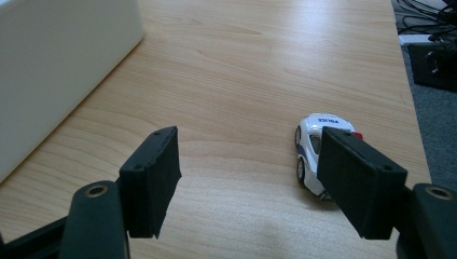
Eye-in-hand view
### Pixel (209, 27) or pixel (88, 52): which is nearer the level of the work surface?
It's pixel (209, 27).

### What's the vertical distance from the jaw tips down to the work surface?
I'd estimate 6 cm.

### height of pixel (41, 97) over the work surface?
It's 3 cm up.

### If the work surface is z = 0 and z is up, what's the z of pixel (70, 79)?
It's 3 cm up.

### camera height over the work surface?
The camera is at 15 cm.

